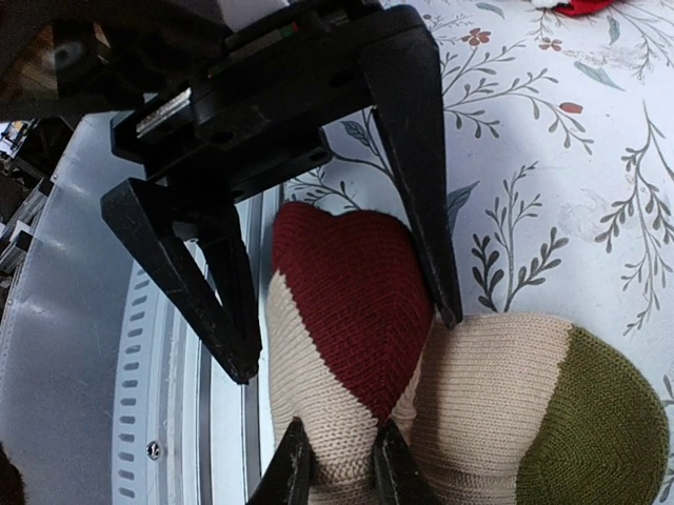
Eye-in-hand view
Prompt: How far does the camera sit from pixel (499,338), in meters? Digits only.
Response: 0.097

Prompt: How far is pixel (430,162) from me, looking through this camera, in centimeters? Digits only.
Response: 8.5

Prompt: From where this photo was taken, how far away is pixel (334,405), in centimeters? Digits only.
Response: 7.9

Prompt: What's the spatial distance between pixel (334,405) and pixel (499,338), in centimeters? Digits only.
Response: 5.3

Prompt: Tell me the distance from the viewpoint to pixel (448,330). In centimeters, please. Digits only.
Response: 10.7

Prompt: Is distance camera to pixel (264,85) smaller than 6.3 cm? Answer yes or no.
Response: No.

